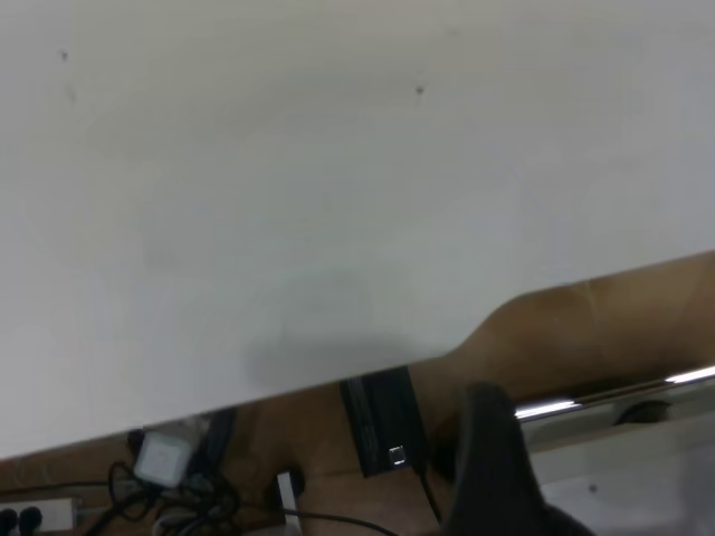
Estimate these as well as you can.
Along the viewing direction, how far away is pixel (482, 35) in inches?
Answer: 16.5 in
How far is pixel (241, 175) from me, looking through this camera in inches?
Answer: 16.2 in
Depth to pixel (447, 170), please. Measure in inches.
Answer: 16.3 in
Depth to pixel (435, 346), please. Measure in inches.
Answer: 16.0 in
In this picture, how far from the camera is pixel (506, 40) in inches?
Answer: 16.5 in
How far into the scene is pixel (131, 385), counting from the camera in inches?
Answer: 15.8 in
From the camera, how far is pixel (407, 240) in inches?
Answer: 16.1 in
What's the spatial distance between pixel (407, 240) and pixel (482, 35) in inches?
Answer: 5.3 in
